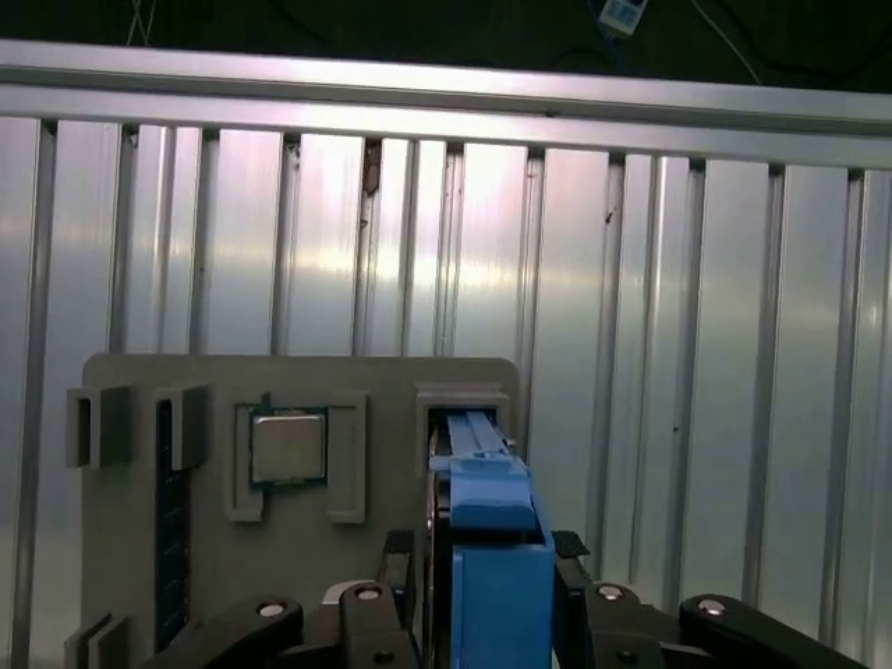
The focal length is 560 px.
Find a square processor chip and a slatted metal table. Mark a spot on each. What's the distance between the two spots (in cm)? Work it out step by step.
Square processor chip: at (287, 448), depth ~ 25.2 cm
Slatted metal table: at (669, 349), depth ~ 27.3 cm
Gap across the image ~ 18.8 cm
Depth gap = 27.3 - 25.2 = 2.1 cm
Total distance = sqrt(gap across the image**2 + depth gap**2) = sqrt(18.8**2 + 2.1**2) = 18.9 cm
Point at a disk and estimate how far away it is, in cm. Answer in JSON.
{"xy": [491, 516], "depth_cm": 10.7}
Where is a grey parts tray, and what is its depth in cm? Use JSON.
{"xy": [140, 385], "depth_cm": 26.1}
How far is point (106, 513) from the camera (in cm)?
26.2
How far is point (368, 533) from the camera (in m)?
0.262
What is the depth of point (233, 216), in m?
0.270
